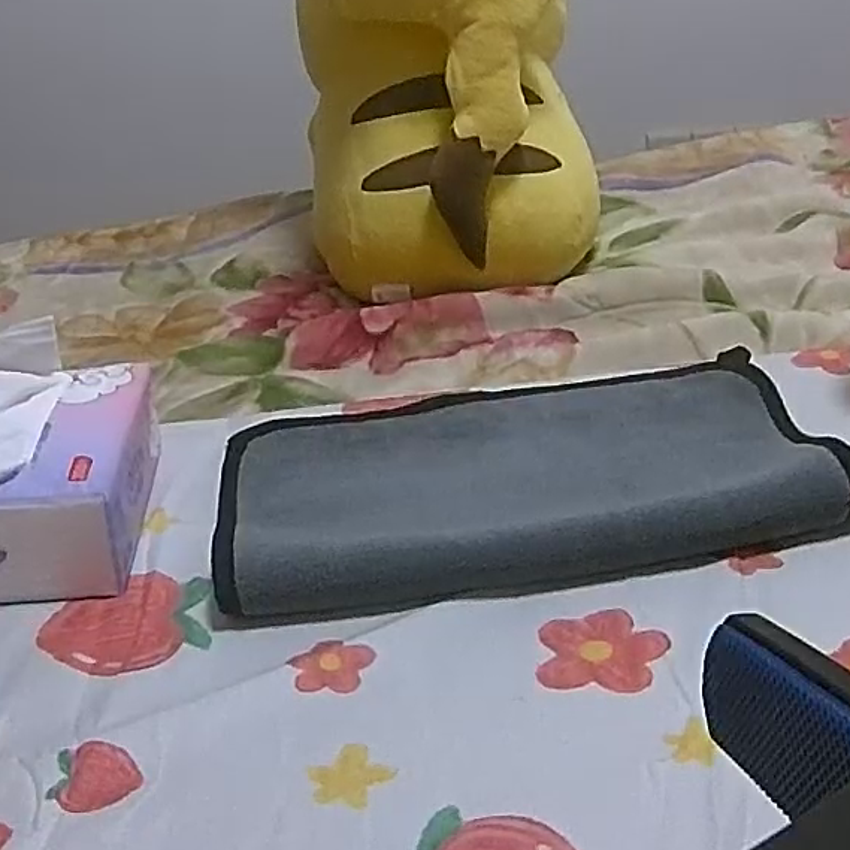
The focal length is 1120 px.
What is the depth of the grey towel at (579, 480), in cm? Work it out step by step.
Actual size ≈ 30.0 cm
Edge pixels: (213, 536), (844, 440)
Size in the image = √((844 - 213)² + (536 - 440)²) = 638 px
Depth = focal length · actual size / size in the image = 1120 · 30.0 / 638 = 52.7 cm
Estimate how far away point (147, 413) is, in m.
0.59
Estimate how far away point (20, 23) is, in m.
1.74
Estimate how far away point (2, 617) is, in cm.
49.1
